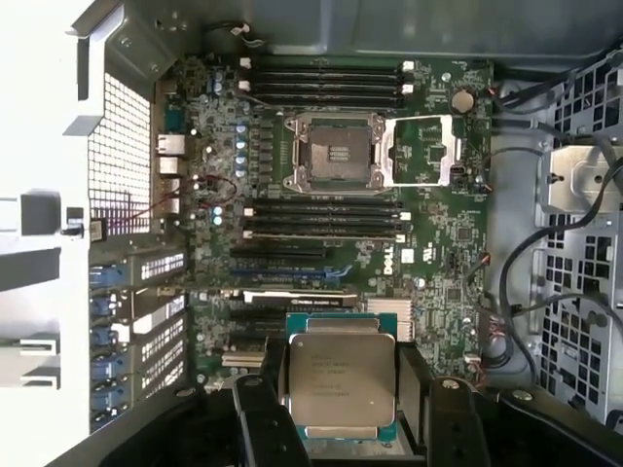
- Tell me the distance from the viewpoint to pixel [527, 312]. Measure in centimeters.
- about 38 centimeters
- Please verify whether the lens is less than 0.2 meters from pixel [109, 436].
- yes
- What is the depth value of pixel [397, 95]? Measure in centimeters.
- about 35 centimeters
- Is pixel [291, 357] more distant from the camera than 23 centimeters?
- no
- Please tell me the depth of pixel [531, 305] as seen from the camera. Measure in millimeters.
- about 384 millimeters
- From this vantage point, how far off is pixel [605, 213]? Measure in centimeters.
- about 29 centimeters
